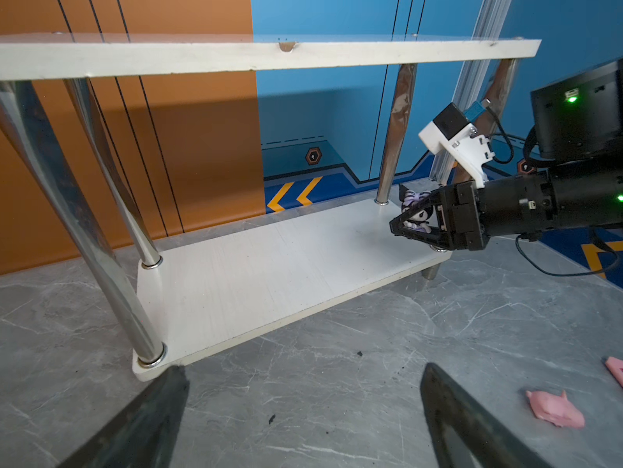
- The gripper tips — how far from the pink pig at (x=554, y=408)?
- About 39.0 centimeters.
